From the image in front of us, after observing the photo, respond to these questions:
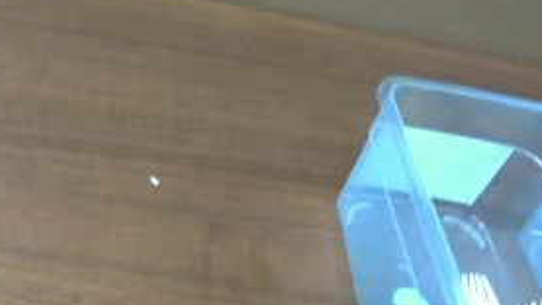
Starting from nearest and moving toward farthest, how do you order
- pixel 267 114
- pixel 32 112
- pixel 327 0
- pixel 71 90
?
pixel 32 112 → pixel 71 90 → pixel 267 114 → pixel 327 0

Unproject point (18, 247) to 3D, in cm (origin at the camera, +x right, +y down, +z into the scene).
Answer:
(-14.6, 5.6, 35.0)

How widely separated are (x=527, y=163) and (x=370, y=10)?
0.830ft

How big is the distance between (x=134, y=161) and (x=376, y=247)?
0.543ft

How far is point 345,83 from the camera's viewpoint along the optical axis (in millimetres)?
579

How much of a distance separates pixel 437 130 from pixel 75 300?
0.251 metres

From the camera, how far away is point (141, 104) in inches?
18.76

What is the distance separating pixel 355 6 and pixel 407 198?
334 millimetres

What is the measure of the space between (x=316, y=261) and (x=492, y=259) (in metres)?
0.130

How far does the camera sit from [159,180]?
426 millimetres

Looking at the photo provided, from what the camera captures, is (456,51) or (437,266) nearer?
(437,266)

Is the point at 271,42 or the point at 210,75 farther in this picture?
the point at 271,42

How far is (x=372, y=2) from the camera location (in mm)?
647

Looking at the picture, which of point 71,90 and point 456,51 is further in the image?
point 456,51

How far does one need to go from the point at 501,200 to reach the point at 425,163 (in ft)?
0.215

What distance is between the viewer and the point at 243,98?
52.1cm

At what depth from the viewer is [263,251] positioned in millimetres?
411

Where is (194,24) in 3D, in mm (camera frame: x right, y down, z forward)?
(-71, -118, 581)

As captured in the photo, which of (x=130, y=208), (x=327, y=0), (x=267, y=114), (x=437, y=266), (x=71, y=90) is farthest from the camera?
(x=327, y=0)

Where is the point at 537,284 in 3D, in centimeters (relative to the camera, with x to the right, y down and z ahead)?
(17.0, 8.6, 46.5)

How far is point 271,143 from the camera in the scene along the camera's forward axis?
1.606 ft

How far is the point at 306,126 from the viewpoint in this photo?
0.519 m

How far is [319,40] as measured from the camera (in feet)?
2.037
